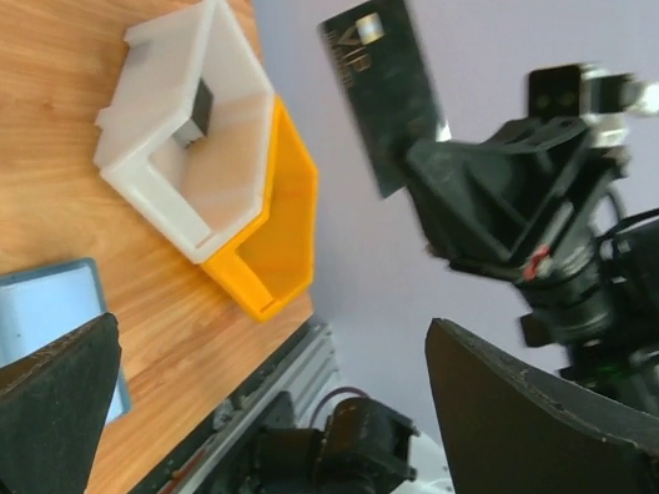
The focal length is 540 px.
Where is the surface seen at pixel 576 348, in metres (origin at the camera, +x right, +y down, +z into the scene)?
(0.156, 0.065, 0.356)

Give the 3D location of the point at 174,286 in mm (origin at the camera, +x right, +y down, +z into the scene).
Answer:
(-129, 33, 437)

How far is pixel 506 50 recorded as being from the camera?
68.9 cm

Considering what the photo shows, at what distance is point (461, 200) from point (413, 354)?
0.55 m

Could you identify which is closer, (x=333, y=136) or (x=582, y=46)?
(x=582, y=46)

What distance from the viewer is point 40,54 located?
13.01 inches

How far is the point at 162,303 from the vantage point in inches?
16.44

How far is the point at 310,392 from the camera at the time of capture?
27.70 inches

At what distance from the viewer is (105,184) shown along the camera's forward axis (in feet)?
1.23

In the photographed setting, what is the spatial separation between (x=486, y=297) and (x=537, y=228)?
1.560ft

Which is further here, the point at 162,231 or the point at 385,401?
the point at 385,401

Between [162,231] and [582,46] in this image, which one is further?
[582,46]

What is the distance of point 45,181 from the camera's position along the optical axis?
0.32 metres

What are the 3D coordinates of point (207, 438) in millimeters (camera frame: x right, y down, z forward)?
(-111, 175, 476)

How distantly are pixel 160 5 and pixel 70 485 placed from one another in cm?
47.3

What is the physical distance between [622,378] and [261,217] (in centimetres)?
27.3

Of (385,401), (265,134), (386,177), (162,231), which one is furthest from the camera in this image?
(385,401)

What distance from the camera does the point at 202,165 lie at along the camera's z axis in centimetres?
47.3

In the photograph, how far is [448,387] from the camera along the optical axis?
0.13 metres

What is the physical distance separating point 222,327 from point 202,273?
58 mm

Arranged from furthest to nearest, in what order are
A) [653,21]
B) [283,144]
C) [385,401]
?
[385,401], [653,21], [283,144]

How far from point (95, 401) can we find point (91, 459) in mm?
14

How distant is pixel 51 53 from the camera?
341 millimetres
